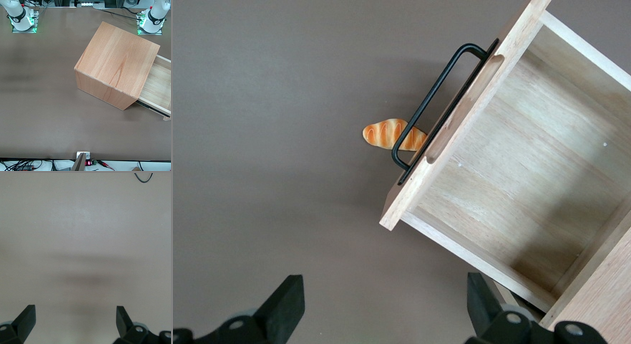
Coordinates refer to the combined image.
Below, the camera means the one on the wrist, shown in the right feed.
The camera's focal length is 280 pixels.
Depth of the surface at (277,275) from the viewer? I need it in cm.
64 cm
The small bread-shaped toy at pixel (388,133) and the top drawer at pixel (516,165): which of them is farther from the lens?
the small bread-shaped toy
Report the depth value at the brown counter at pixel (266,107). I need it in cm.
57 cm
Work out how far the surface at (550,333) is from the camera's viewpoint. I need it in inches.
4 in
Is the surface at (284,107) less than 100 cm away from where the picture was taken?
yes
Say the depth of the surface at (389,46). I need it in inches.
22 in
